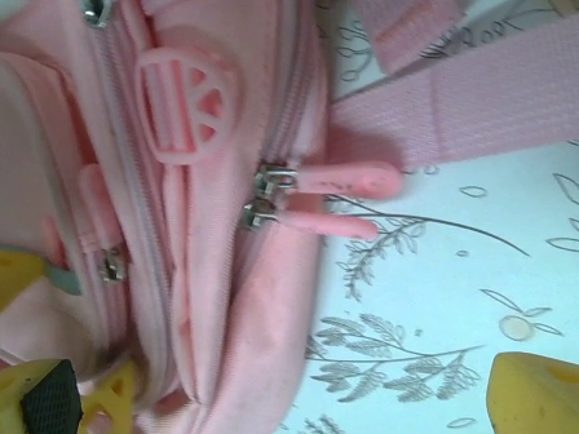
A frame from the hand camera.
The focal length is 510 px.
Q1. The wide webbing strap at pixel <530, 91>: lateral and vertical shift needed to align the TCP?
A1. 62 millimetres to the right, 41 millimetres up

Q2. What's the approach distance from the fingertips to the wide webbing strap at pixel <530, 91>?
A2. Approximately 52 millimetres

